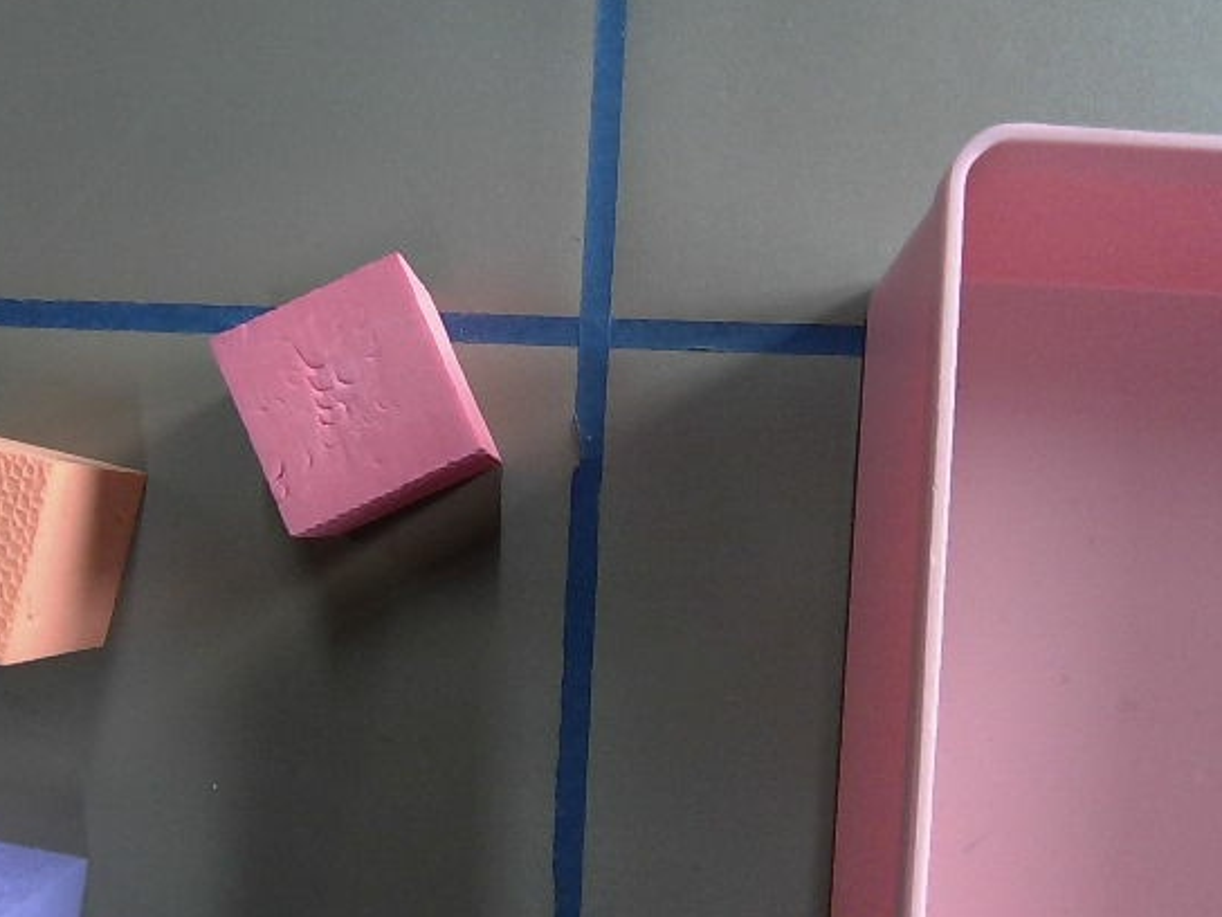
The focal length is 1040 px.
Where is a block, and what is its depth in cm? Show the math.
Position in the image: (344, 378)
Edge pixels: (253, 443), (455, 355)
Apparent span = sqrt((455 - 253)^2 + (443 - 355)^2) = 220 px
Actual span ≈ 6.2 cm
Depth = focal length * actual span / apparent span = 1040 * 6.2 / 220 = 29.3 cm
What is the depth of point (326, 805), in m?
0.345
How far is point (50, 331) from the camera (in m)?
0.360
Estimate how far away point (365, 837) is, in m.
0.344
